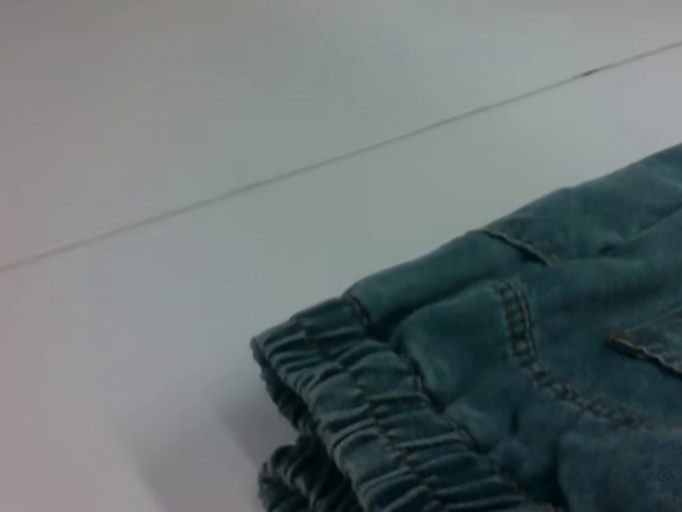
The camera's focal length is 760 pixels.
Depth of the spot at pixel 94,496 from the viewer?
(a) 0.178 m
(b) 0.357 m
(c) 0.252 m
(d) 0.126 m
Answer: c
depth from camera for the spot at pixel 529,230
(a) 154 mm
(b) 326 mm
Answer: b
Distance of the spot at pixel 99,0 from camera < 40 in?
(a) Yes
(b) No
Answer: a
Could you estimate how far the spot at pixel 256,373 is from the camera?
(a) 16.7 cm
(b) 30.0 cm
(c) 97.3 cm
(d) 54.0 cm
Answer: b
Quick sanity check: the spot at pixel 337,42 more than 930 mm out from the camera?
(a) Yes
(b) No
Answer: b
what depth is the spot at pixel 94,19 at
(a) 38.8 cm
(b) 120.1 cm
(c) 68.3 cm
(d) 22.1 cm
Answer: c
